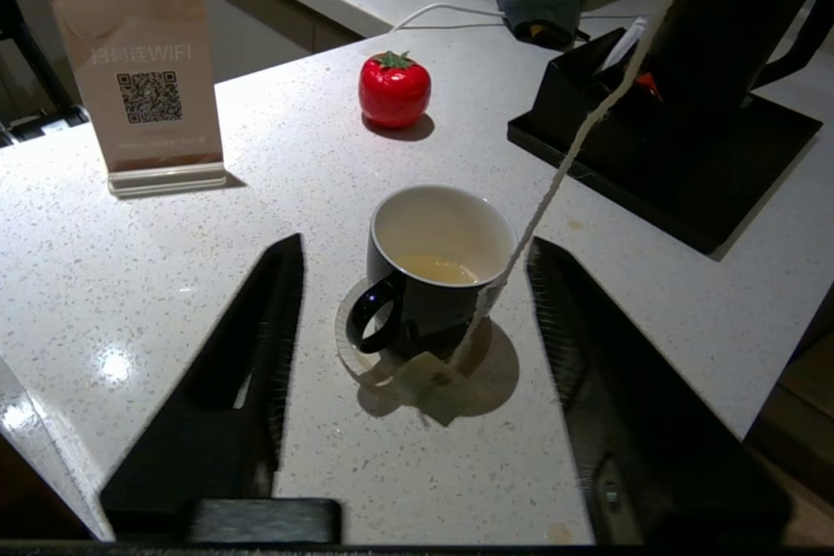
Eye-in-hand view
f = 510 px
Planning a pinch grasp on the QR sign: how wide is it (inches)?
1.7in

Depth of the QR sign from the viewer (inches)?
16.3in

